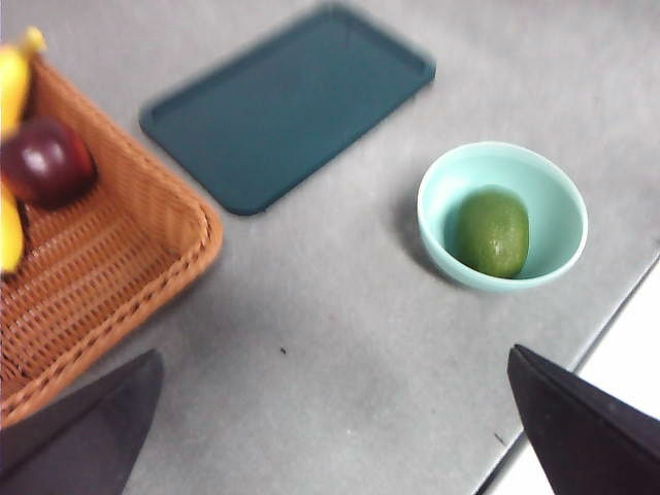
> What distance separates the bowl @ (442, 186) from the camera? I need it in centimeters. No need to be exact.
40 cm
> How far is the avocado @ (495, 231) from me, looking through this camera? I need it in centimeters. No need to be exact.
34 cm
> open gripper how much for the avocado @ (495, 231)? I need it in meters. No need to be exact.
0.05 m
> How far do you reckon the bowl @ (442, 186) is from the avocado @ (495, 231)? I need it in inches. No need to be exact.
3 in
